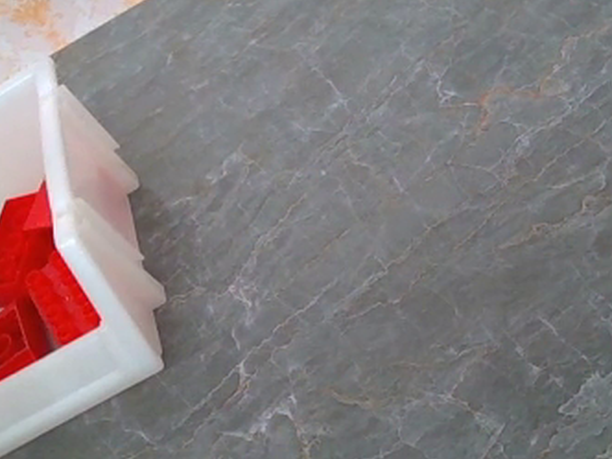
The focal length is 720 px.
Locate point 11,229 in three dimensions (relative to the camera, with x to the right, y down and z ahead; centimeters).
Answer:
(-16.2, 0.1, 40.7)

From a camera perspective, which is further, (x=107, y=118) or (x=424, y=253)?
(x=107, y=118)

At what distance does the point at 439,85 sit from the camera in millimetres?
371

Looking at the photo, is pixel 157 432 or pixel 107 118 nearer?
pixel 157 432

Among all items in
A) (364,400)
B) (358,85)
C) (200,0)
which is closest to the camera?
(364,400)

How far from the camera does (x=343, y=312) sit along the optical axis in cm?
31.5

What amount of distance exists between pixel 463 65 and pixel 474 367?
6.66 inches

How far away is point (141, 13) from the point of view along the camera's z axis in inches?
21.38

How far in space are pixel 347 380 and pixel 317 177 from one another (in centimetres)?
11.6

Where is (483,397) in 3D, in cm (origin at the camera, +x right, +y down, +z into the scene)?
(6.7, 6.4, 26.6)

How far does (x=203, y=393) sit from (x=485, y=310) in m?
0.131

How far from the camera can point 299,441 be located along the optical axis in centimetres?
28.9

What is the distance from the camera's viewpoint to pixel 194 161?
0.420m

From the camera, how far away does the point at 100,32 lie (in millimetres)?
552

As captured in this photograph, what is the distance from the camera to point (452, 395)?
0.893 feet

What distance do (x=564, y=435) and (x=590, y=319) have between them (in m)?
0.047

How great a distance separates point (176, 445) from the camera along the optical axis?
1.028 ft

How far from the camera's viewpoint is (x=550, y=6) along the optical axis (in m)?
0.370

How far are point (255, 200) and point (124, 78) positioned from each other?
0.177 meters

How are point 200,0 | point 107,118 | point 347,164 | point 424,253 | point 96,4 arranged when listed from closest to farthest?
1. point 424,253
2. point 347,164
3. point 107,118
4. point 200,0
5. point 96,4

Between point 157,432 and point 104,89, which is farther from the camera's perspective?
point 104,89

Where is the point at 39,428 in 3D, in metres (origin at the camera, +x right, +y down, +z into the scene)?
(-0.122, 0.092, 0.330)

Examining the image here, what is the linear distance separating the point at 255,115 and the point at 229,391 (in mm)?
171
